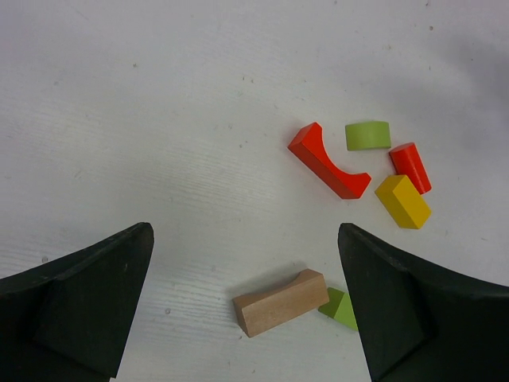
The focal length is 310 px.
> A gripper sweeps horizontally across the image from the left edge to the right edge. Which does it pass first, the tan block at (280,302) or the green block at (367,135)?
[A] the tan block [B] the green block
A
> If someone behind the camera can't find the red arch block at (328,161), should I say check to the left or right of the small red block at (411,167)?
[A] left [B] right
A
> If I tell you to grab whichever is farther right in the image, which do you take, the small red block at (411,167) or the tan block at (280,302)?
[A] the small red block [B] the tan block
A
> Which half of the photo should I crop off to keep the yellow block at (403,201), left or right?
[A] right [B] left
B
